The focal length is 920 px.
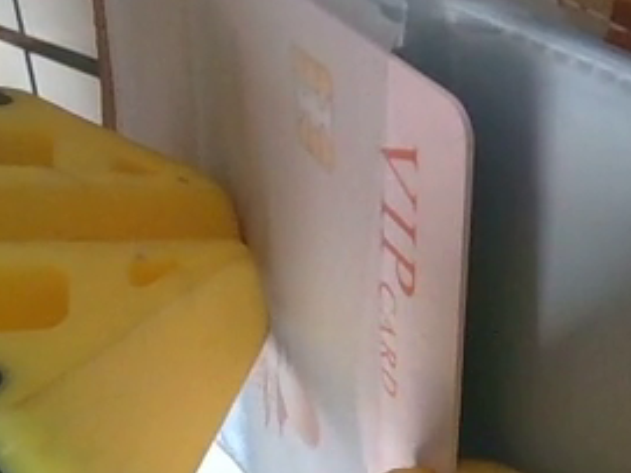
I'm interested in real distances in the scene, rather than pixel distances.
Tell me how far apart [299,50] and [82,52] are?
0.105 metres

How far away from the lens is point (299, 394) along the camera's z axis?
117mm

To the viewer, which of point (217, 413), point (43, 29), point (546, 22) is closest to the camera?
point (546, 22)

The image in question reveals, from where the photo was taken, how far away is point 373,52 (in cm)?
8.0

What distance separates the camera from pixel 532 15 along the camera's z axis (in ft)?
0.233

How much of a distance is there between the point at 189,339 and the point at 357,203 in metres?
0.030

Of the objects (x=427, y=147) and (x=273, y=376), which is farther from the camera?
(x=273, y=376)

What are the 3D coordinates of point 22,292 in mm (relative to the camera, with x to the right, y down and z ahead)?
(-31, 6, 105)

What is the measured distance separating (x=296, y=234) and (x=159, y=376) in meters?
0.021

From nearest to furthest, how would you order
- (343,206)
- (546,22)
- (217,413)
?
(546,22) → (343,206) → (217,413)

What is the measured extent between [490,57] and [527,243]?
0.052 feet

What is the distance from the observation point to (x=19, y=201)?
0.117 metres

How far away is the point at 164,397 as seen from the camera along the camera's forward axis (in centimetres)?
10.6

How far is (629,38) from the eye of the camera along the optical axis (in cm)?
6.7

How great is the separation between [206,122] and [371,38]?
46mm

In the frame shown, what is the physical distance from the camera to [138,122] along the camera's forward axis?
14.9 cm

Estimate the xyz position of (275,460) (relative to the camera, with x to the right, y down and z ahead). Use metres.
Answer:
(-0.005, 0.031, 0.133)

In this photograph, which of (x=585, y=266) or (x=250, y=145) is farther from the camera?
(x=250, y=145)

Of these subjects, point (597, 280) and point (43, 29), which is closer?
point (597, 280)

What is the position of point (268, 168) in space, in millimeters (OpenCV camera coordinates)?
(-5, -8, 108)

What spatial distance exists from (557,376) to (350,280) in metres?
0.025

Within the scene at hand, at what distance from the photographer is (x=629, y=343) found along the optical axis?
0.230 ft

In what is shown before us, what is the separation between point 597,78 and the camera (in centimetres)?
6.6
